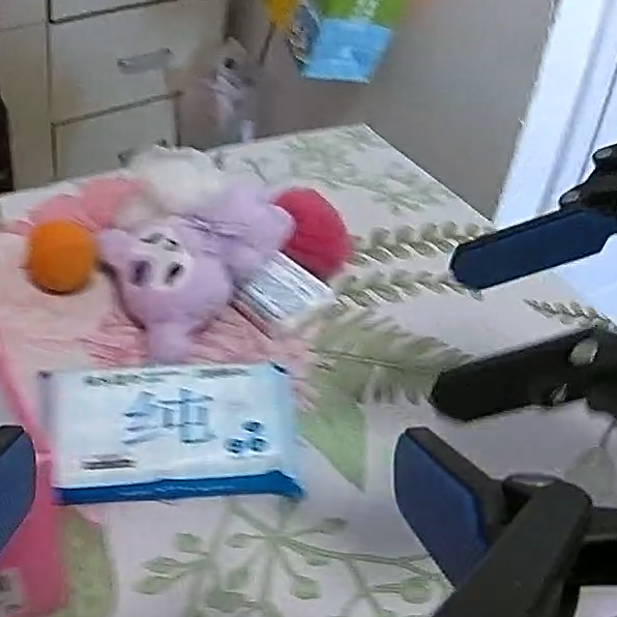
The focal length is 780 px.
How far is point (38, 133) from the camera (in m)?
1.26
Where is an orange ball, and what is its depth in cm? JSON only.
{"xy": [63, 256], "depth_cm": 43.9}
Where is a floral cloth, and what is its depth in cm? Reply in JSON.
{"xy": [304, 575], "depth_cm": 32.0}
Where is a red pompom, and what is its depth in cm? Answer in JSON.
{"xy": [317, 230], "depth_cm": 46.8}
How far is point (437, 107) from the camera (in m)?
0.97
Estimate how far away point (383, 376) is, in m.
0.42
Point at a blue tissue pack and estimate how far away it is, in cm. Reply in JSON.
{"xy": [170, 435], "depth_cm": 35.1}
